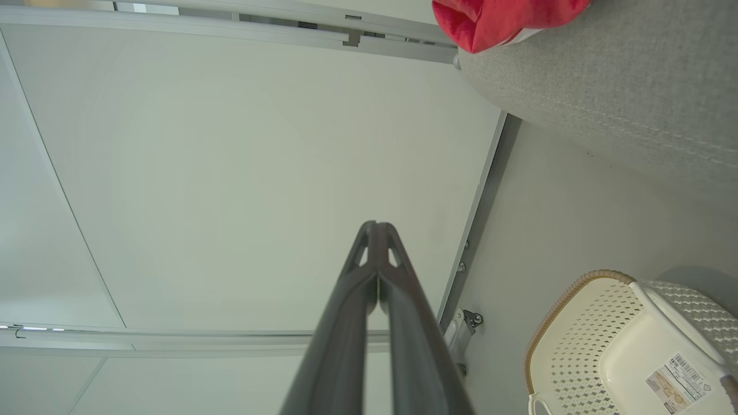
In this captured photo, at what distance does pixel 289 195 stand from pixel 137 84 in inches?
17.23

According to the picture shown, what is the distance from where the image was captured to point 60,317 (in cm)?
94.9

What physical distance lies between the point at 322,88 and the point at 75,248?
2.949ft

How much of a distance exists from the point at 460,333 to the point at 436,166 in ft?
2.092

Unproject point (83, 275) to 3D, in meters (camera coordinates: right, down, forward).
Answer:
(-0.921, 0.222, 0.872)

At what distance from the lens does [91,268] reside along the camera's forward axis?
34.01 inches

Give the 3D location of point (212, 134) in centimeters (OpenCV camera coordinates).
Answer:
(-39.4, -18.3, 70.8)

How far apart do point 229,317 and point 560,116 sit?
112.4 cm

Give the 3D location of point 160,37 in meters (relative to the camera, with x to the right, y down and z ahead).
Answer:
(-0.458, -0.373, 0.601)

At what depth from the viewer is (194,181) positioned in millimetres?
761

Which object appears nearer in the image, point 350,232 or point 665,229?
point 665,229

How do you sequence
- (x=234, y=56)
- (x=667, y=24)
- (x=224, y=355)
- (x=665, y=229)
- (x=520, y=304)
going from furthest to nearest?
(x=224, y=355), (x=520, y=304), (x=234, y=56), (x=665, y=229), (x=667, y=24)

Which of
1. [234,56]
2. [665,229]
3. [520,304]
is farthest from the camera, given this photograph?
[520,304]

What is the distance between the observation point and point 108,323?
0.978 metres

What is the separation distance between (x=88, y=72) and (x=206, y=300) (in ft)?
2.387

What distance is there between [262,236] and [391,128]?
501mm

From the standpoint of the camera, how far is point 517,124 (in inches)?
30.77

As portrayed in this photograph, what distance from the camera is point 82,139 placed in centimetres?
68.0

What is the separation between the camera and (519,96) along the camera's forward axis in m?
0.287

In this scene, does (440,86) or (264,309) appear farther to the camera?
(264,309)

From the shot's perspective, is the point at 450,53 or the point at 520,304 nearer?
the point at 450,53

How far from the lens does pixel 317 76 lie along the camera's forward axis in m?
0.668

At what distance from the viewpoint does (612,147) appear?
0.205m
